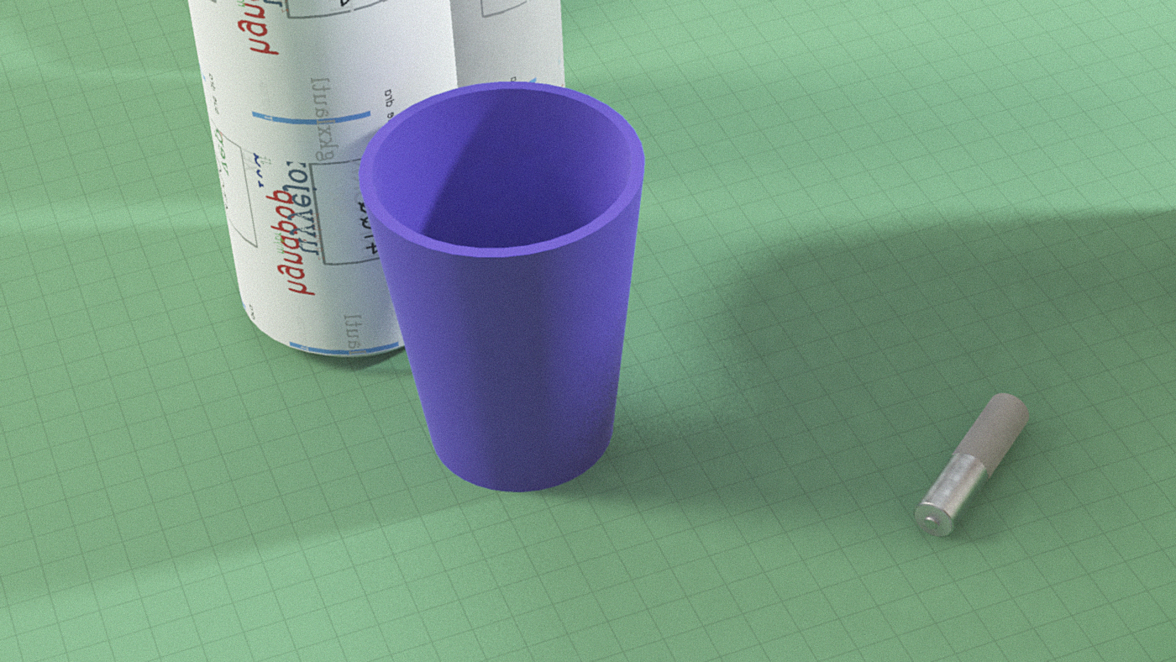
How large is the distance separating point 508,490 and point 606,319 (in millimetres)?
57

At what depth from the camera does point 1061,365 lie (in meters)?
0.61

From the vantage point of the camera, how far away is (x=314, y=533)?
22.71 inches

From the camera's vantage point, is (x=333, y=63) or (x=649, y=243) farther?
(x=649, y=243)

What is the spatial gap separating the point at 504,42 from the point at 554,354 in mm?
124

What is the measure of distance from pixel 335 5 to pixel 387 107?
0.03 meters

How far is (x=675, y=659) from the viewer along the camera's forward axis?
1.781 ft

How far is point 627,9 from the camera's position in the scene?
2.425 feet

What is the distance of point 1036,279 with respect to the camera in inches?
25.06

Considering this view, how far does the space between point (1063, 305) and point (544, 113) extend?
15.4 cm

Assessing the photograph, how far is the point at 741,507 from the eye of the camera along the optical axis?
0.58 m

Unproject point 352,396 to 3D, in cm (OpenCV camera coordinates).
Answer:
(-6.0, 1.7, 61.3)

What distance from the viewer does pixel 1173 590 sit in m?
0.55

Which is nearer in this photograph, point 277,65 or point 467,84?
point 277,65

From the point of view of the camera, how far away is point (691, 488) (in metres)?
0.58

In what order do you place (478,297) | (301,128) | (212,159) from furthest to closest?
(212,159), (301,128), (478,297)

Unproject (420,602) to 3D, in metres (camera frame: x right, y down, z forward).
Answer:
(-0.039, 0.064, 0.559)
